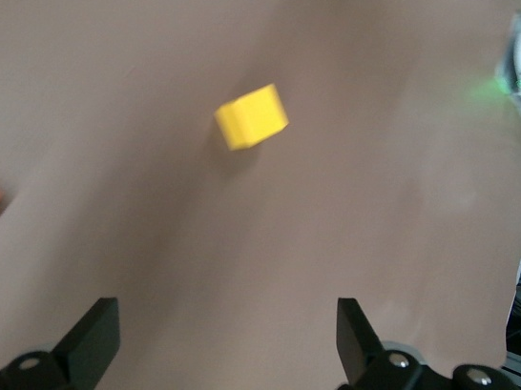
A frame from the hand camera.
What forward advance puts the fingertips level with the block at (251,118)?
22.2 cm

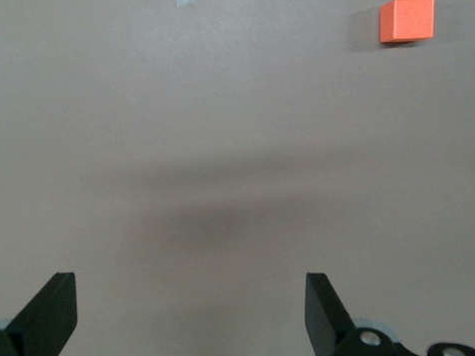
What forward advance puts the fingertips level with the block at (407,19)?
33.3 cm

